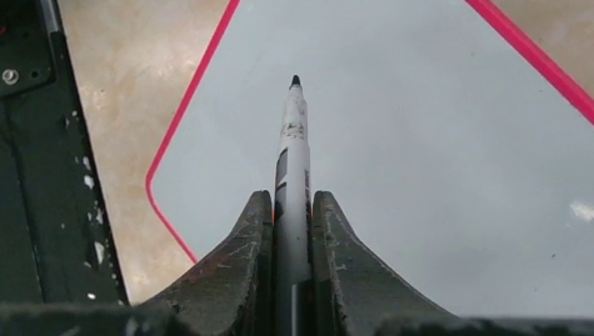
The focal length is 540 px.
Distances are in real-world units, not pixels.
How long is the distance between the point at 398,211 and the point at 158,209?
0.718 feet

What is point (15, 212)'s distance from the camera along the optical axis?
18.54 inches

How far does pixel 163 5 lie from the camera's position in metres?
0.491

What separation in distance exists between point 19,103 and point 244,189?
0.262m

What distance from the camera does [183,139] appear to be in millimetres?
376

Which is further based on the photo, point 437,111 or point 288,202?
point 437,111

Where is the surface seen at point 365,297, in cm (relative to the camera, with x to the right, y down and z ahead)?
(1.0, 1.8, 7.8)

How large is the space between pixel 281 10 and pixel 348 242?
0.206 metres

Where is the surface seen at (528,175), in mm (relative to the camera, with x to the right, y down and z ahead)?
(99, 3, 229)

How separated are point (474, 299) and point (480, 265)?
0.019m

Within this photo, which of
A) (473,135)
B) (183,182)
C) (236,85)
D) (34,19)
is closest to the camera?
(473,135)

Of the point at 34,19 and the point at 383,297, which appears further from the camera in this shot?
the point at 34,19

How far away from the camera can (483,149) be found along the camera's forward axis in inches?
9.43

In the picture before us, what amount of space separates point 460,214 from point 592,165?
0.211ft

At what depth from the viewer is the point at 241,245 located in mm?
100

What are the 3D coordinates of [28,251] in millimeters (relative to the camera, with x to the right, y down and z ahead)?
(-226, 70, 466)

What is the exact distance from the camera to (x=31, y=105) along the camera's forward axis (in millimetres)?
487

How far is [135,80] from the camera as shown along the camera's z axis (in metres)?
0.483

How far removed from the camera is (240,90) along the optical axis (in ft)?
1.062

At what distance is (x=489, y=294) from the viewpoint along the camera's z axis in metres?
0.256

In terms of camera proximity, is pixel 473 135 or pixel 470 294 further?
pixel 470 294

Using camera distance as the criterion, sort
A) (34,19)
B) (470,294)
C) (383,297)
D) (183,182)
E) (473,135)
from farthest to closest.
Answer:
1. (34,19)
2. (183,182)
3. (470,294)
4. (473,135)
5. (383,297)

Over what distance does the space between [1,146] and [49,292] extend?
135 mm
